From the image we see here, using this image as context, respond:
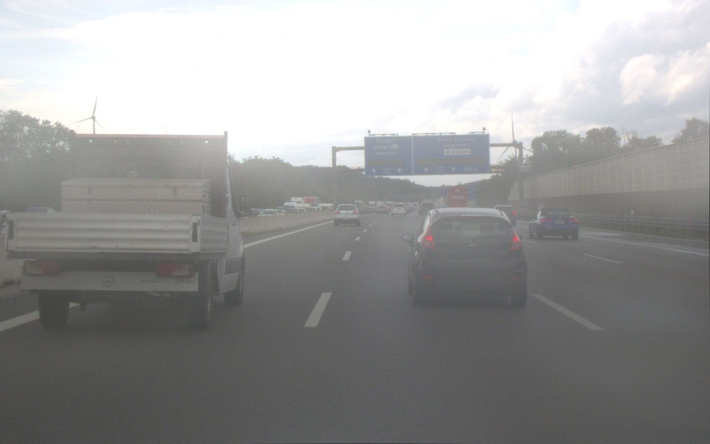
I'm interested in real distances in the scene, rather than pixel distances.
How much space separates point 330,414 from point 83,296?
12.4ft

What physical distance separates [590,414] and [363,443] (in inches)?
80.8

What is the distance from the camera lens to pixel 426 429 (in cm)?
866

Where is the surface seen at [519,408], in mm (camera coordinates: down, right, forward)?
(1421, 1246, 9495)

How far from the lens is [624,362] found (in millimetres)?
12405

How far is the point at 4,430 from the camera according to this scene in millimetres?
8462

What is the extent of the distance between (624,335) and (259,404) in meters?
6.69

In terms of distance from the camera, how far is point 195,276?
12155 millimetres

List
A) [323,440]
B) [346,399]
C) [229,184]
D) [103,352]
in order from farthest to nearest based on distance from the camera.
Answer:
[229,184] > [103,352] > [346,399] > [323,440]

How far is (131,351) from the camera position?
12835mm

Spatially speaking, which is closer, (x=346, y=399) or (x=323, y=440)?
(x=323, y=440)

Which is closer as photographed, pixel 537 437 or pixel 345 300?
pixel 537 437

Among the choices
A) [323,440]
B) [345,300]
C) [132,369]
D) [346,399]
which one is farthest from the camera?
[345,300]

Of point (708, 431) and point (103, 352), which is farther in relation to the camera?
point (103, 352)

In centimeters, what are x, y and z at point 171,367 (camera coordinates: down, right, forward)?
(138, -167, 1168)

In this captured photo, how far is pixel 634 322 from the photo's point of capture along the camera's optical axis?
54.9ft

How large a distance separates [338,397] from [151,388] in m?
1.63

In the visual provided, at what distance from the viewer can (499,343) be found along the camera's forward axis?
14.0 m

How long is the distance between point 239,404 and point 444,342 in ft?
16.1

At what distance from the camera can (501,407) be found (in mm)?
9769

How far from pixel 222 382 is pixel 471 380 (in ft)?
7.06

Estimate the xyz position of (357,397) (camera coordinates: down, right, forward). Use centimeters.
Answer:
(142, 4, 1007)

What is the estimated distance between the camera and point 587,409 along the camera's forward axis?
378 inches
